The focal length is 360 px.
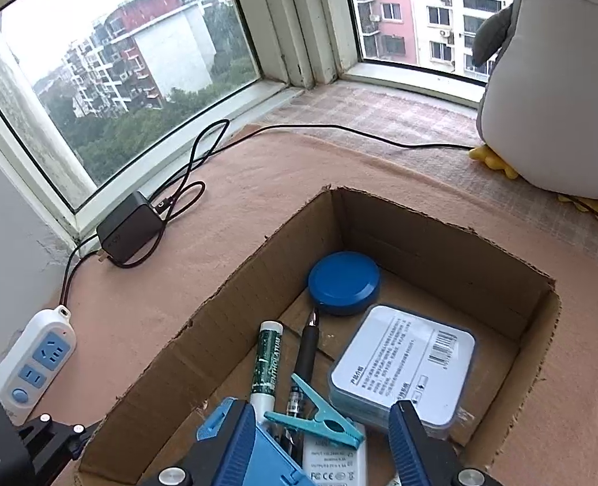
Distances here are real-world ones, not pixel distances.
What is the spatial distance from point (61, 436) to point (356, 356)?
0.627 ft

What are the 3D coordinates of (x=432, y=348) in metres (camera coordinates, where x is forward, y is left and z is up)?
(0.176, -0.072, -0.055)

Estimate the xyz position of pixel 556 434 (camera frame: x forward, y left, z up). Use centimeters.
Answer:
(15.1, -15.9, -10.8)

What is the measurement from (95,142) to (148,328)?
0.284 metres

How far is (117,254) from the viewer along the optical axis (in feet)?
1.148

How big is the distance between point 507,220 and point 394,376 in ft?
0.635

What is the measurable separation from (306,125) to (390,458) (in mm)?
389

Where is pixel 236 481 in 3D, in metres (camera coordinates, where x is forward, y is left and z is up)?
(0.078, 0.018, -0.062)

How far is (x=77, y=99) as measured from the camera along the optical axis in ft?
1.209

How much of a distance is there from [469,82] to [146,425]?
528 mm

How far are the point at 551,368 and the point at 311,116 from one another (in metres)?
0.413

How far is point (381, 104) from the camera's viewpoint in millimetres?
458

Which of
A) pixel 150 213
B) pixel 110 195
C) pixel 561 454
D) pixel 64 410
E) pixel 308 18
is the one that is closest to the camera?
pixel 561 454

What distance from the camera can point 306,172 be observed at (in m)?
0.376

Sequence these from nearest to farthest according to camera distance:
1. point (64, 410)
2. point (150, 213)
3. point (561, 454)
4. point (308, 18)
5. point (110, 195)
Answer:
1. point (561, 454)
2. point (64, 410)
3. point (150, 213)
4. point (110, 195)
5. point (308, 18)

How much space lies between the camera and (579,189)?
253 mm

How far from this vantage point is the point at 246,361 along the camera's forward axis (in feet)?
0.780

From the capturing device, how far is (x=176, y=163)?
0.461 meters

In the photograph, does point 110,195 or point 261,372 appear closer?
point 261,372

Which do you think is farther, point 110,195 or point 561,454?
point 110,195

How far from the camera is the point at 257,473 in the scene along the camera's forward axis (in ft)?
0.518

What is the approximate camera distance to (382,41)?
48.3 centimetres

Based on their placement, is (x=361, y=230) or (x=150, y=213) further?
(x=150, y=213)
